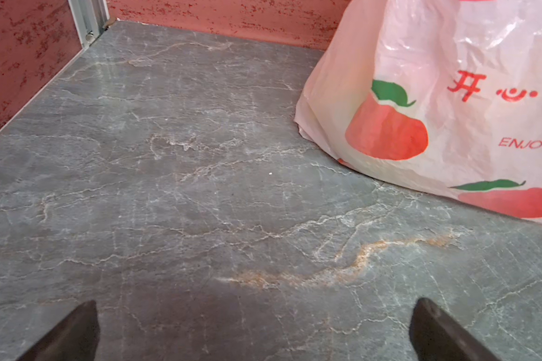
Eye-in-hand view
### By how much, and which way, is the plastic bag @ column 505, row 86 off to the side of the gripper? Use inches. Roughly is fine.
5in right

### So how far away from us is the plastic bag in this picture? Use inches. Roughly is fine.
6in

